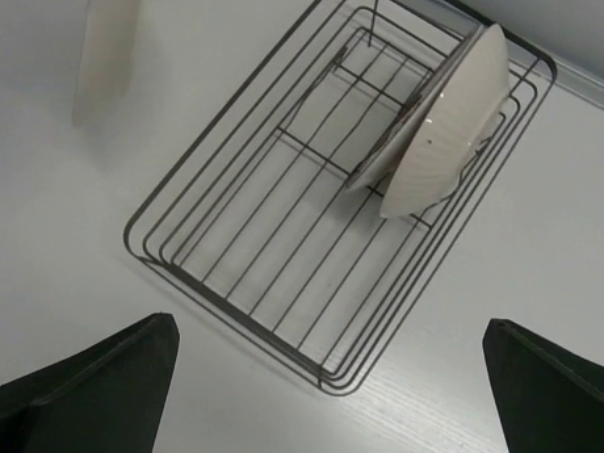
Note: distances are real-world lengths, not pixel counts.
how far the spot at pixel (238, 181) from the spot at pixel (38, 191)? It's about 8.7 inches.
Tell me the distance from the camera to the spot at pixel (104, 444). It's about 4.1 inches away.
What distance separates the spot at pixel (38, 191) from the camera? Roughly 23.4 inches.
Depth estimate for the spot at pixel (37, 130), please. Around 24.2 inches.
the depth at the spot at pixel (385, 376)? About 20.8 inches.
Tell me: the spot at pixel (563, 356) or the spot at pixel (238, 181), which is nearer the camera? The spot at pixel (563, 356), it seems.
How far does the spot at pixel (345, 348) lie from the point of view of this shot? Looks like 21.1 inches.
